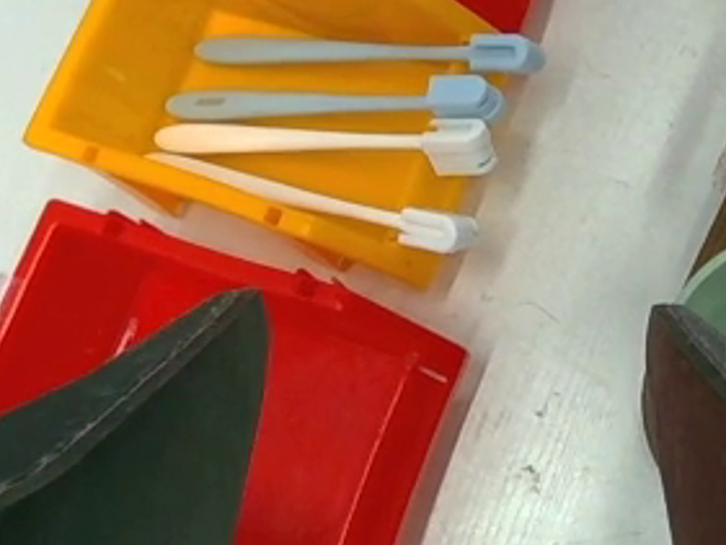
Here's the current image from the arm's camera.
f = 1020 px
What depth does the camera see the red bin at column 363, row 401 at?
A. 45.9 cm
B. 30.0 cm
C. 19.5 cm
A
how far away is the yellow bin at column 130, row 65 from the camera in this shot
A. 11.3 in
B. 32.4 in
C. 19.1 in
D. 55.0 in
C
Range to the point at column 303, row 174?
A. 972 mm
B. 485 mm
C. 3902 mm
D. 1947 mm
B
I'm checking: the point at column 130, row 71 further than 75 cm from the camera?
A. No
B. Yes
A
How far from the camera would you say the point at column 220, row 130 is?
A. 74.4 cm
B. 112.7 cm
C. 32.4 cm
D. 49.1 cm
D
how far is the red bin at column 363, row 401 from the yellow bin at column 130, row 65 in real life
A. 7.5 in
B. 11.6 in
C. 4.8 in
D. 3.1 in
A
